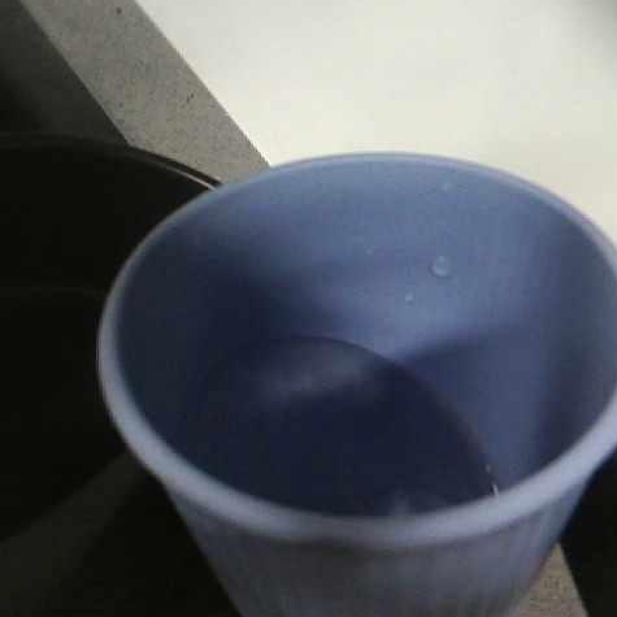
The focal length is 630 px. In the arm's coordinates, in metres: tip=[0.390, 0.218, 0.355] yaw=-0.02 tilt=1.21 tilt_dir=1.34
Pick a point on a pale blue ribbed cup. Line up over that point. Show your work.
Pale blue ribbed cup: at (376, 374)
Going straight down, the gripper lands at: (322, 525)
Gap right in the image ≈ 0.004 m
Gap up in the image ≈ 0.030 m
Image right, in the arm's axes = (cos(yaw), sin(yaw)) = (cos(-0.02), sin(-0.02)) = (1.000, -0.020)
Image up, in the arm's axes = (-sin(yaw), cos(yaw)) = (0.020, 1.000)
Move = gap right × image right + gap up × image up = 0.004 × (1.000, -0.020) + 0.030 × (0.020, 1.000) = (0.005, 0.030) m
Target = tip + move = (0.390, 0.218) + (0.005, 0.030) = (0.395, 0.248) m
Length of the move = √(0.005² + 0.030²) = 0.030 m
Lined up before the move (within 0.02 m)? 0.030 ≥ 0.02, so no
